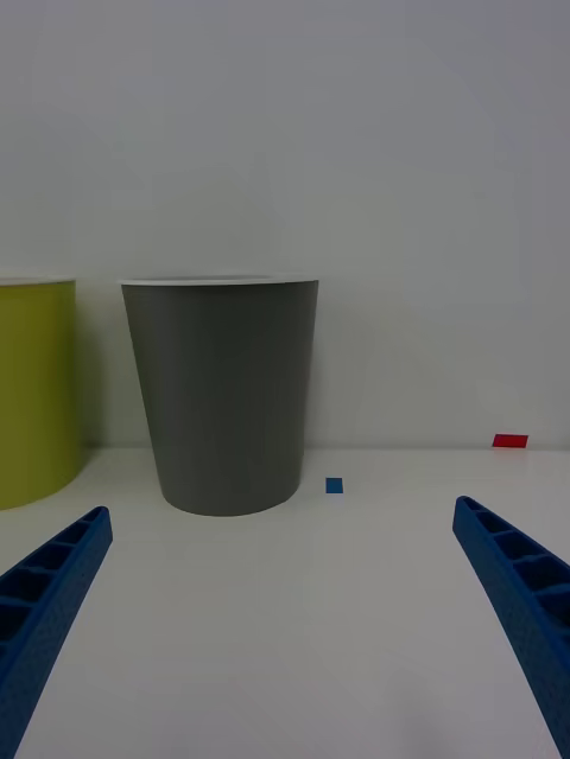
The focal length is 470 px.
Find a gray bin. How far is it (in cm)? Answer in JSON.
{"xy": [222, 397], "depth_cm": 41.5}
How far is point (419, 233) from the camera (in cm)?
54.4
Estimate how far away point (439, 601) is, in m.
0.34
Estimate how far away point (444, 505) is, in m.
0.47
